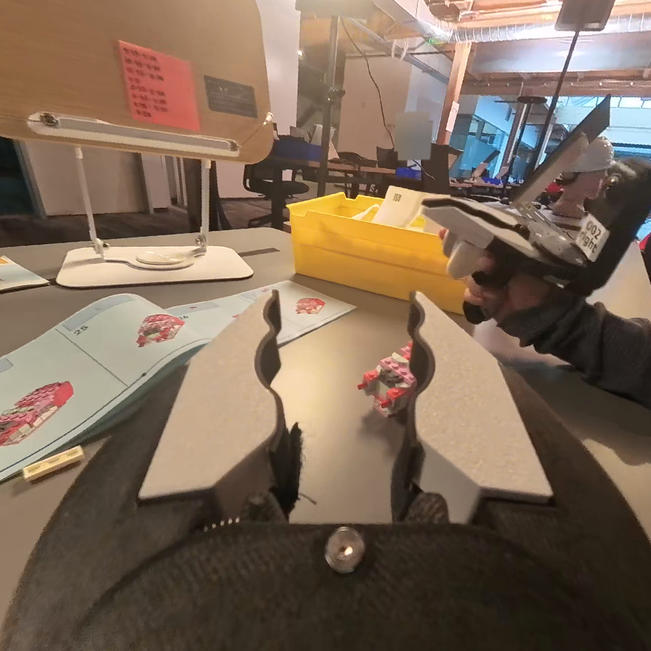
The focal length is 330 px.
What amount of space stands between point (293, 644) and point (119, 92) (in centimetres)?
51.4

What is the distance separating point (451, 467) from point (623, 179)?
1.060 feet

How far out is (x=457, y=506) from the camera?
0.064 m

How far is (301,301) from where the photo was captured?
42.4 cm

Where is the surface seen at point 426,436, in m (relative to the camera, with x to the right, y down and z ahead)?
(0.023, 0.025, 0.070)

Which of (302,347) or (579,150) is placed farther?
(579,150)

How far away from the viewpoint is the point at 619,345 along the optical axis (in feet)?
0.955

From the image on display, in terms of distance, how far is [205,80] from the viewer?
442mm

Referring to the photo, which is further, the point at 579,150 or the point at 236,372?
the point at 579,150

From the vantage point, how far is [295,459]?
20.6 cm

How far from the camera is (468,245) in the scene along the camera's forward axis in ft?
0.961

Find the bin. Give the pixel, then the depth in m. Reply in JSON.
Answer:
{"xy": [363, 252], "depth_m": 0.452}

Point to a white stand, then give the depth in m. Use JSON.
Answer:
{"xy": [152, 263], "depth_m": 0.467}

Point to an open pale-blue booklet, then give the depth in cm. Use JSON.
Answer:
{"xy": [84, 362], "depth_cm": 24.9}

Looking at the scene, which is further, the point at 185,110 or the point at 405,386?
the point at 185,110

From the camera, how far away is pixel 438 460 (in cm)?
6.6

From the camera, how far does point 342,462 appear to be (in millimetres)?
207

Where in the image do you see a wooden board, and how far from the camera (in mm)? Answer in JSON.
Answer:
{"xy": [106, 41], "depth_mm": 379}

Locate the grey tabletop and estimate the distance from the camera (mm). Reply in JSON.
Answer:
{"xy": [330, 434], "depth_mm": 227}

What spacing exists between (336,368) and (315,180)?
241.8 cm

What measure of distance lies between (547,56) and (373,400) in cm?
665.6

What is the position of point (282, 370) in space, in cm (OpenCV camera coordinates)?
(-3.5, 4.0, 29.0)
